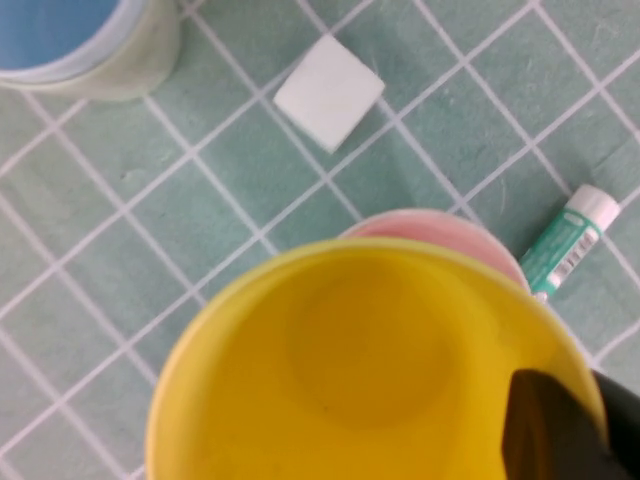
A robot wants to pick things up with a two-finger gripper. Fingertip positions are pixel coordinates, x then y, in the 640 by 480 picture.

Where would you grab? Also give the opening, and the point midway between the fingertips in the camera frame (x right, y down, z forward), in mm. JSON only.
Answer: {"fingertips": [[279, 61], [373, 143]], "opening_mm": 57, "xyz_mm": [7, -68, 281]}

